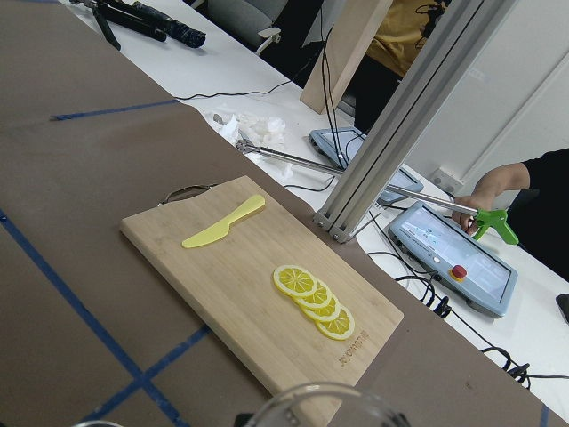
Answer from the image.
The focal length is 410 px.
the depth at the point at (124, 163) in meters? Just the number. 0.61
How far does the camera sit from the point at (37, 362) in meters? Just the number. 0.37
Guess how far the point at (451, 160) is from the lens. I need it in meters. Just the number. 2.44
